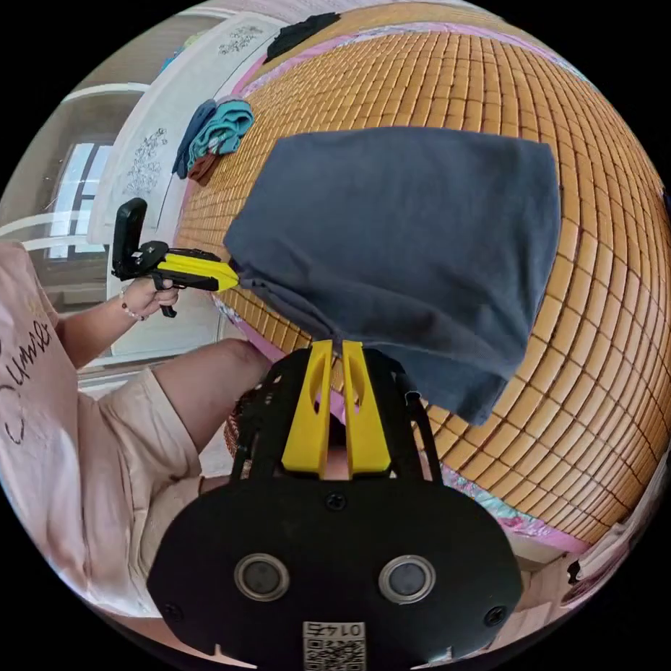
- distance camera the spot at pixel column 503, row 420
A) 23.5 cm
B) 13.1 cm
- B
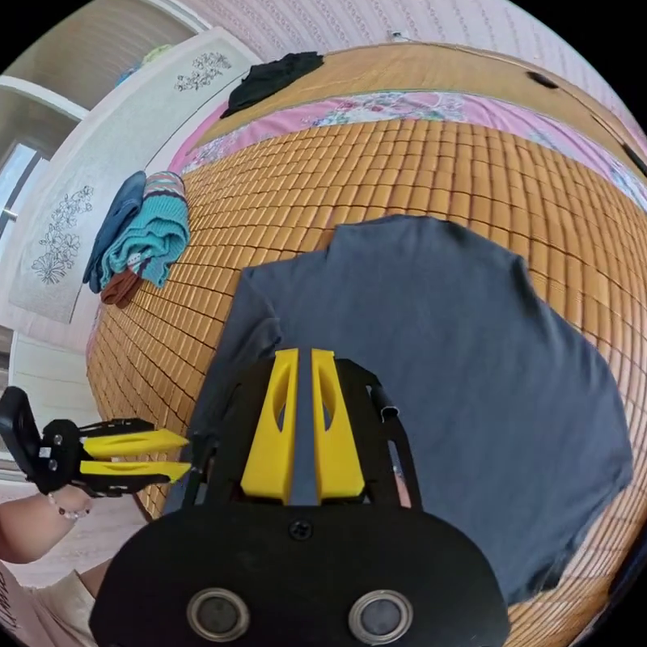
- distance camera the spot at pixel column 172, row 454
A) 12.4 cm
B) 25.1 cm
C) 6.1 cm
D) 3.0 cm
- B
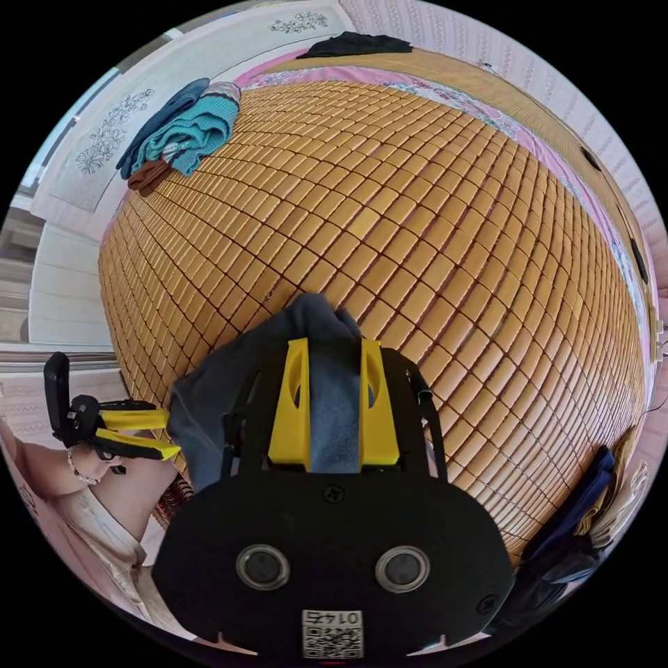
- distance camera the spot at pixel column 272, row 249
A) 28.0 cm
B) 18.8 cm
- B
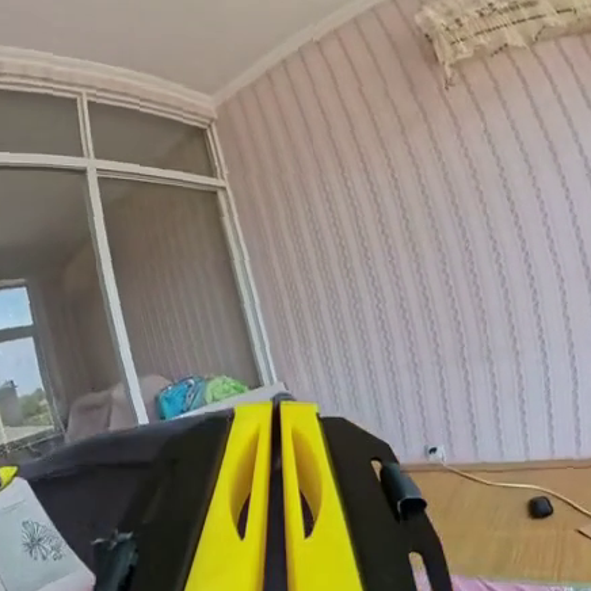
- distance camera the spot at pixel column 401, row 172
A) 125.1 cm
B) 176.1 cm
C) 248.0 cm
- B
